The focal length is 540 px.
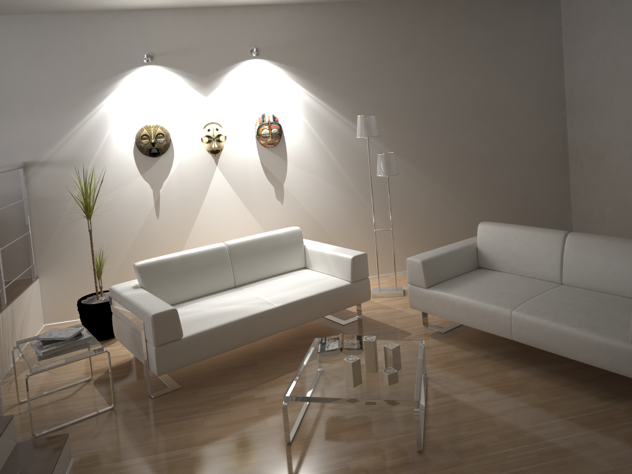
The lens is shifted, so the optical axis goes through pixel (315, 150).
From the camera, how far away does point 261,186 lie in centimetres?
527

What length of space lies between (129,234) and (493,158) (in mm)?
3774

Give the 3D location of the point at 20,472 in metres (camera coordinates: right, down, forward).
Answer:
(-1.38, 1.50, 2.52)

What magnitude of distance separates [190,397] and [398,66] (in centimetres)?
359

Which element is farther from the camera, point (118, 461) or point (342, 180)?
point (342, 180)

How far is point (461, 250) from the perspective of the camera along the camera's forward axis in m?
4.20

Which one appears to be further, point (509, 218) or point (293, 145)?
point (509, 218)

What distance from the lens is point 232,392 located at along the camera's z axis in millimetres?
3403

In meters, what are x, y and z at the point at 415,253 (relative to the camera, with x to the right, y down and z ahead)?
(1.04, 1.08, 5.64)

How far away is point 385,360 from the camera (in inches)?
118

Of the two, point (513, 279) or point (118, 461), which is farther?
point (513, 279)

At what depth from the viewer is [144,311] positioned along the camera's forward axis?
3.37 metres

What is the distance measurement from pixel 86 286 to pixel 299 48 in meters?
3.00

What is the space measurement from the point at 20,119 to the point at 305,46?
2.68 meters

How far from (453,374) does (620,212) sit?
294 centimetres

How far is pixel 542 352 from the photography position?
3.60 meters

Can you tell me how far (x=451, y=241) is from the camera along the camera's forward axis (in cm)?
571

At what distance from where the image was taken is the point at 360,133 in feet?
15.9

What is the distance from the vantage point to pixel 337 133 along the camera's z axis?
541 centimetres

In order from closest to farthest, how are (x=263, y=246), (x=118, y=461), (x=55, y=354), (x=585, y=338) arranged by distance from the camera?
1. (x=118, y=461)
2. (x=585, y=338)
3. (x=55, y=354)
4. (x=263, y=246)

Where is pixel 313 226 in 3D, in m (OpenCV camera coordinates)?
(-0.02, 0.76, 5.40)

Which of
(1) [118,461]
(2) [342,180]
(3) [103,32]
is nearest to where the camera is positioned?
(1) [118,461]

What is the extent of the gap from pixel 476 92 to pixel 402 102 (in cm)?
83
